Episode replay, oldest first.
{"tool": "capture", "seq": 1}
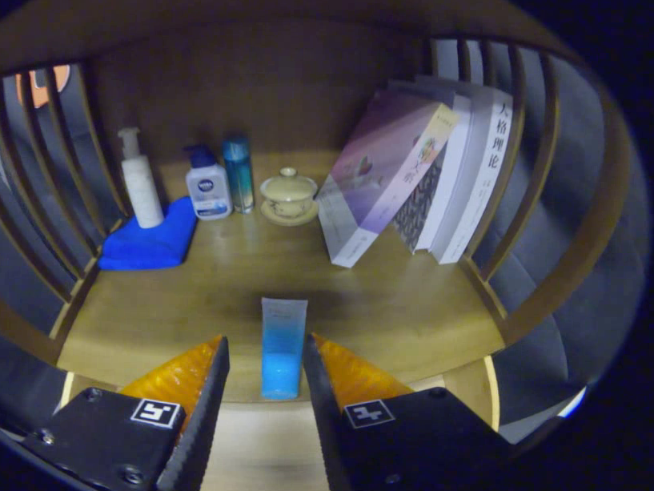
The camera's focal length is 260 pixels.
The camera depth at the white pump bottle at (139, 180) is twenty-nine centimetres.
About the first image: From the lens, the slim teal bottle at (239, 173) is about thirty-five centimetres away.
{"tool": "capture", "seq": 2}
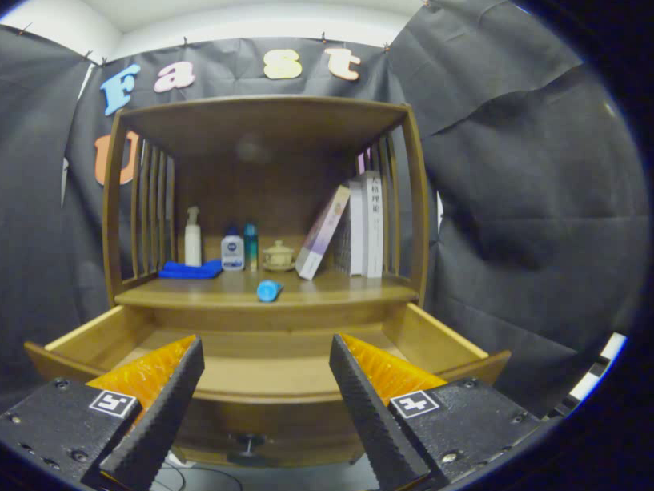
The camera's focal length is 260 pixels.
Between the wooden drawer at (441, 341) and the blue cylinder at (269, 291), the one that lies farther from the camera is the blue cylinder.
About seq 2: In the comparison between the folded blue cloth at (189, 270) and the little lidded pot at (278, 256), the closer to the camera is the folded blue cloth.
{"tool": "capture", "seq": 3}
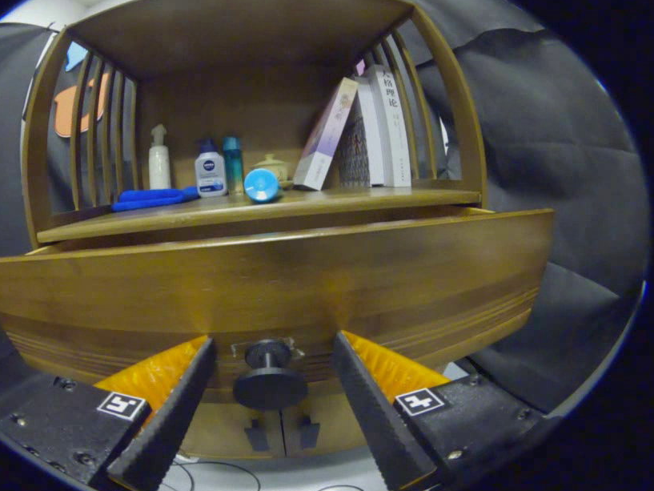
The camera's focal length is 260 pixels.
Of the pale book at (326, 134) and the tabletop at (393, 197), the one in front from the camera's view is the tabletop.
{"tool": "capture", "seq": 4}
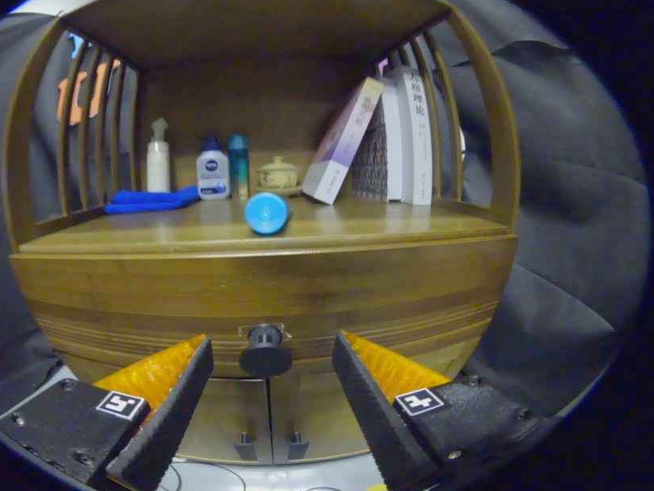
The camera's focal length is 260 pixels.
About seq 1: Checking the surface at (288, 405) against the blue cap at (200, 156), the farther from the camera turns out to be the blue cap at (200, 156).
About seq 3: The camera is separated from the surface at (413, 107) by thirty-six centimetres.
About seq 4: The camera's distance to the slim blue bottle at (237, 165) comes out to forty-four centimetres.
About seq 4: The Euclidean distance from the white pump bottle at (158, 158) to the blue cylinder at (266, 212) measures thirty-six centimetres.
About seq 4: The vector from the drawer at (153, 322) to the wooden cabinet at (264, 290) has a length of ten centimetres.
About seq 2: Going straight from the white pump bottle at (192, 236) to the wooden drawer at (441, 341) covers sixty-two centimetres.
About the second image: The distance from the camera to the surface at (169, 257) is sixty centimetres.
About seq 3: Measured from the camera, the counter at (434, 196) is twenty-five centimetres away.
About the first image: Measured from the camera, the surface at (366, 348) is twenty-three centimetres away.
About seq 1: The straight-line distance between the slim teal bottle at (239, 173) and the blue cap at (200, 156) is seven centimetres.
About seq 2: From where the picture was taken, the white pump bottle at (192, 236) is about sixty-one centimetres away.
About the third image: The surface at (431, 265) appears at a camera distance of sixteen centimetres.
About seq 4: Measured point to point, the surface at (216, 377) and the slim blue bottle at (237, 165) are forty-one centimetres apart.
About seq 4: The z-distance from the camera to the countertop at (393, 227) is twenty-two centimetres.
